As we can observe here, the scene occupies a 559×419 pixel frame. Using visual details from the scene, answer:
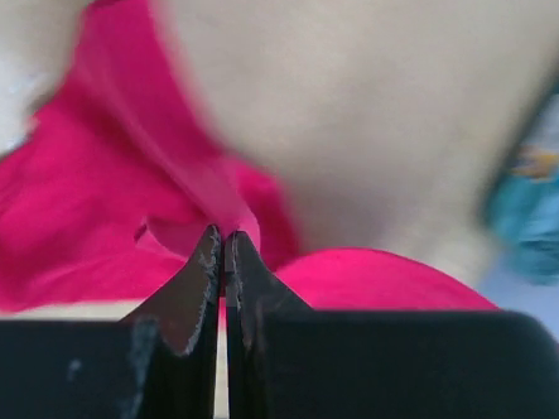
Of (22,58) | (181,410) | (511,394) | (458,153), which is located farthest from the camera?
(458,153)

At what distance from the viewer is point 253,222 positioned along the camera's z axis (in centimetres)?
46.5

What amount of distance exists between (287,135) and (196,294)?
388 mm

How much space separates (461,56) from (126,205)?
1.422 ft

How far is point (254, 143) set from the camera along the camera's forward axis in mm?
452

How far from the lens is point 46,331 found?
0.033 m

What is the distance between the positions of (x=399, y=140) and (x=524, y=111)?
0.273m

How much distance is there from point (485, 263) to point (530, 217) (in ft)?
0.442

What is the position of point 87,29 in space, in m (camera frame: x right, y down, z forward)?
(-0.129, -0.121, 0.316)

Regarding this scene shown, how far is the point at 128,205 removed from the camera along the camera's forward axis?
38.0cm

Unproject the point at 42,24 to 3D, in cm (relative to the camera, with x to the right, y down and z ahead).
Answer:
(-15.4, -12.0, 30.1)

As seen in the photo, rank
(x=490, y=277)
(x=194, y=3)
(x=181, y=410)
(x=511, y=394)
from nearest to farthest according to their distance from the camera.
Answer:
(x=511, y=394) < (x=181, y=410) < (x=194, y=3) < (x=490, y=277)

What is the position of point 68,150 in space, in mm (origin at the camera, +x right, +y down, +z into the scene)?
(-150, -42, 339)

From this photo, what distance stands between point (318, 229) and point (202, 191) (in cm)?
18.9

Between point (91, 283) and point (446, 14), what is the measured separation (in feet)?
1.501

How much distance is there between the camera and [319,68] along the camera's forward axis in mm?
464

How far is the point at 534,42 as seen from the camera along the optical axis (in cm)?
68.1

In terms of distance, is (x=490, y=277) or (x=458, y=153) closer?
(x=458, y=153)

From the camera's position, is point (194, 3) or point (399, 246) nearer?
point (194, 3)

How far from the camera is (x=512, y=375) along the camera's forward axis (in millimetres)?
34

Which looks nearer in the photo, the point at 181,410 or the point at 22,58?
the point at 181,410

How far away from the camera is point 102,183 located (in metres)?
0.364

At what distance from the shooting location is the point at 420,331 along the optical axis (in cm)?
3.5
